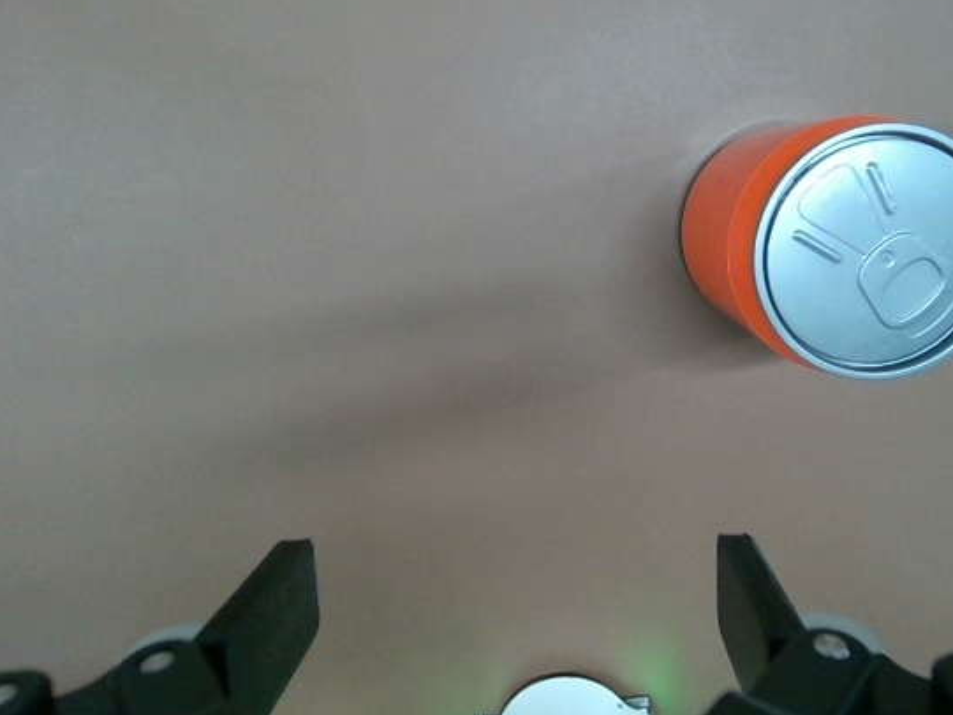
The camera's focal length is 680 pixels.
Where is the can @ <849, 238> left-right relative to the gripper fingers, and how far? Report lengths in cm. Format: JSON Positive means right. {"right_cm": 19.3}
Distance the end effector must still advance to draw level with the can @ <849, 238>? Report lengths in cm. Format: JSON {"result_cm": 27.0}
